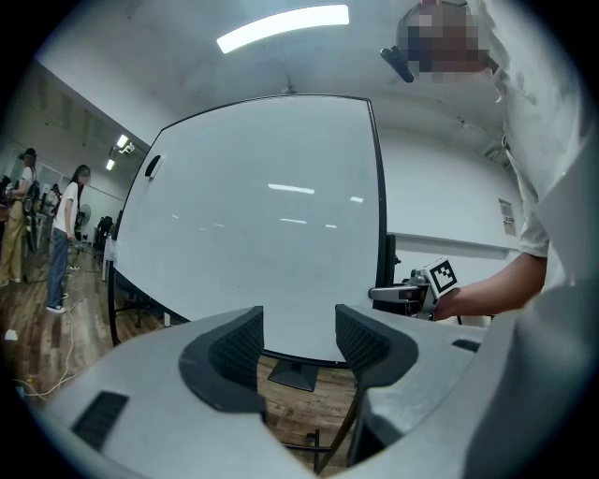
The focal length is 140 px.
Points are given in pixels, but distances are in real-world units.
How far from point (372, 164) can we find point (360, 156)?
0.041 m

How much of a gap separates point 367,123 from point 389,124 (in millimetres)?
2131

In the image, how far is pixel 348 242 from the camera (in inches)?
12.53

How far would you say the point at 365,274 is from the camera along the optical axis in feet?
0.995

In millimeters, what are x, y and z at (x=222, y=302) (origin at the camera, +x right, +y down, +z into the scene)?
(-192, 156, 302)

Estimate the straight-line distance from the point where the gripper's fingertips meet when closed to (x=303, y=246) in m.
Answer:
0.215

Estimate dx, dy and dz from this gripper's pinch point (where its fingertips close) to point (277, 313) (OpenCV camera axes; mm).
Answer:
(-62, 117, 186)

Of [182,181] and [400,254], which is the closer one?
[182,181]

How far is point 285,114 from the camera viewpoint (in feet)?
1.306

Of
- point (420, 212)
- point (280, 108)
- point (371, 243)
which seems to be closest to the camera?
point (371, 243)

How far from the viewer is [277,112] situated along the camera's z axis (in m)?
0.401

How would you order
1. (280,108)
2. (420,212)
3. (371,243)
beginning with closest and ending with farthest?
1. (371,243)
2. (280,108)
3. (420,212)

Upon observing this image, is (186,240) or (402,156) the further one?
(402,156)

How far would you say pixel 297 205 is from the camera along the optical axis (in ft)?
1.115

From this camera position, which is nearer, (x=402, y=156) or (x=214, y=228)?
(x=214, y=228)

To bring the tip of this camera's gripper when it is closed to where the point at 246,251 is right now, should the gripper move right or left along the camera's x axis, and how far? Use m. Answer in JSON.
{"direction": "left", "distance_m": 0.138}

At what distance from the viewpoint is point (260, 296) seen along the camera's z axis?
11.99 inches

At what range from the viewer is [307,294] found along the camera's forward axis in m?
0.303

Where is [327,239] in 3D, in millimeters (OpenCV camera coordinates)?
(59, 2, 322)

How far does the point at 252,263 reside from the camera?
31.8 cm

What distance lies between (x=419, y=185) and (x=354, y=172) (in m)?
1.770

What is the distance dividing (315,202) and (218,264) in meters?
0.285

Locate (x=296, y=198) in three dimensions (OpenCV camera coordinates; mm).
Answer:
(-13, -100, 343)

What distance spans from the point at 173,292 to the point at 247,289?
0.240 meters

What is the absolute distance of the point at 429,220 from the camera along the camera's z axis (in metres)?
1.314

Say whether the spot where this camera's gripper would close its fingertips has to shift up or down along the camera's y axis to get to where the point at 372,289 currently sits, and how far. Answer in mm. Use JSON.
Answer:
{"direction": "down", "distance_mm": 58}

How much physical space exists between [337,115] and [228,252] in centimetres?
56.4
